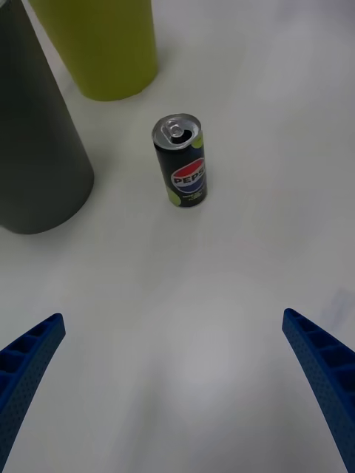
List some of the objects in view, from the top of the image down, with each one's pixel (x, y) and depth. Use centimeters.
yellow-green cup: [108, 47]; 43.0 cm
black pepsi can: [177, 139]; 29.6 cm
dark gray cylinder: [46, 175]; 32.8 cm

